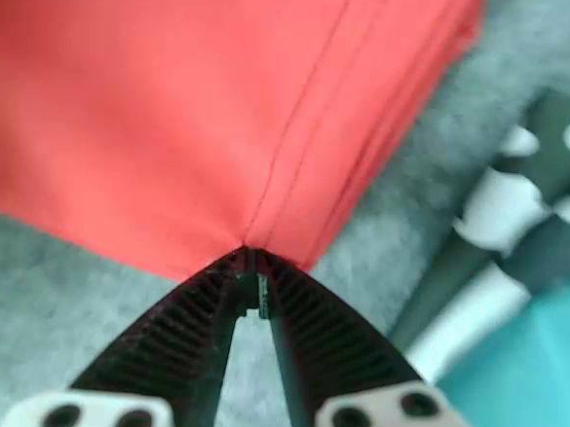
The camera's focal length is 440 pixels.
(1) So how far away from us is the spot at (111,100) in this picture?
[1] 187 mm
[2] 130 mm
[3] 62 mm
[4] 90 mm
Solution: 2
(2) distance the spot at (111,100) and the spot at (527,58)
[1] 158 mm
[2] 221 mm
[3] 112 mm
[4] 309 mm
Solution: 3
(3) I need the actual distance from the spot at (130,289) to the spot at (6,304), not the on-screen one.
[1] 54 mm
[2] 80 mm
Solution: 1
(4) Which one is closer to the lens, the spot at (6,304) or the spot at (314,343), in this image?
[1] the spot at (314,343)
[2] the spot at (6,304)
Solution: 1
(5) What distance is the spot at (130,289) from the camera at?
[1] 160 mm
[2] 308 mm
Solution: 1
